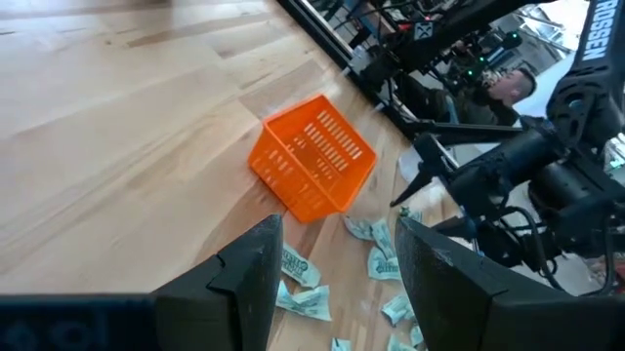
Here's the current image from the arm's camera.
How much farther forward along the tool axis is the small orange perforated plastic bin at x=319, y=169 than the fingertips, in m? Just the number. -> 0.298
